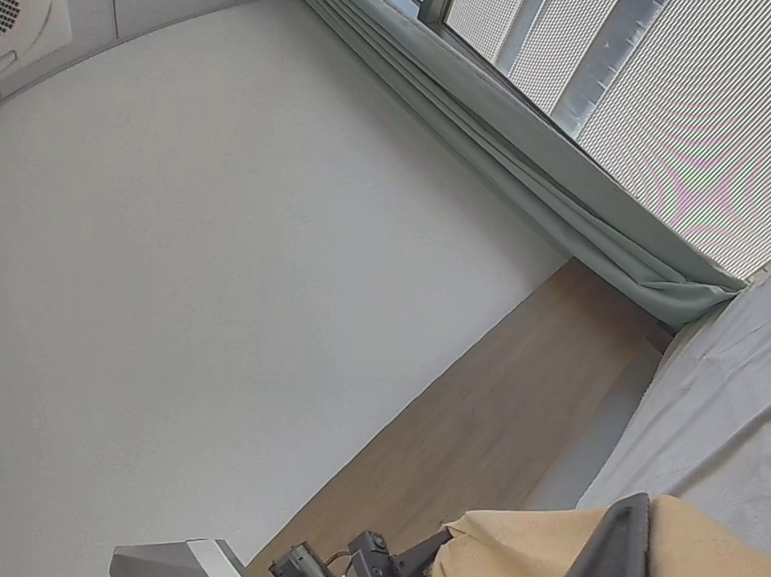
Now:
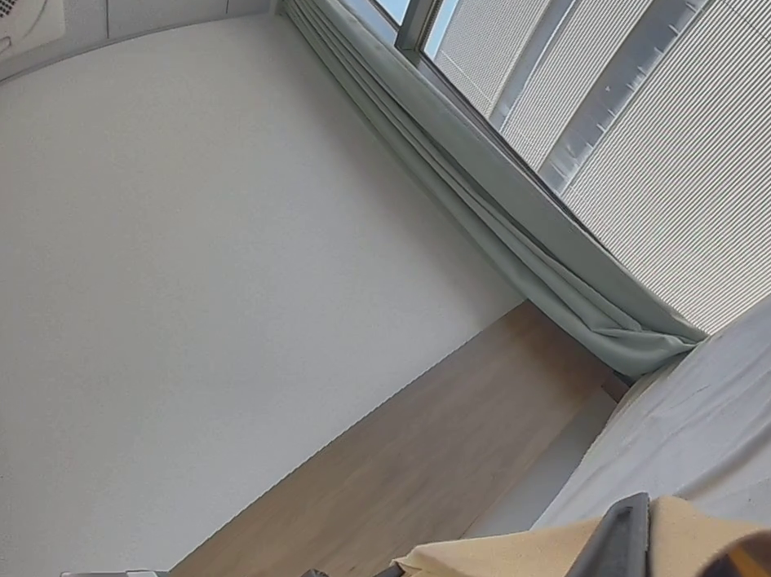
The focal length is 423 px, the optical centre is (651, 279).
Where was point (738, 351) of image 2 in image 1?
out of view
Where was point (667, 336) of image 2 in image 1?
[710, 286]
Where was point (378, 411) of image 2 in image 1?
[447, 373]
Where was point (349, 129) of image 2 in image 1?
[378, 104]
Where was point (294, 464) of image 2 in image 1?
[374, 431]
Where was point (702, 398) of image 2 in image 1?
[758, 337]
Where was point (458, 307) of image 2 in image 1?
[507, 270]
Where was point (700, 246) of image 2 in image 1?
[738, 200]
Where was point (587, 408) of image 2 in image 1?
[637, 357]
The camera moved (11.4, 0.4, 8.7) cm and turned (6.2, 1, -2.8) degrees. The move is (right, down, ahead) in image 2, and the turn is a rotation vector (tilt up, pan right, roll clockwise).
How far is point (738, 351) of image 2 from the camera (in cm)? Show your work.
Same point in image 1: out of view, so can't triangulate
Estimated depth ≈ 90.4 cm
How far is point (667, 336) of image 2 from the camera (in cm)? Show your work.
Same point in image 1: (710, 286)
Lens distortion: small
With the camera's turn undone = (710, 286) rotated by (-6.2, -1, 2.8) degrees = (701, 335)
Disparity in x = 701 - 667 = 34 px
Pixels from centre = 701 - 651 = 50 px
Depth = (focal length · move right - pixels from centre · move ahead) / disparity = (423 · 11.4 - 50 · 8.7) / 34 = (4822.2 - 435) / 34 = 4387.2 / 34 = 129.0 cm
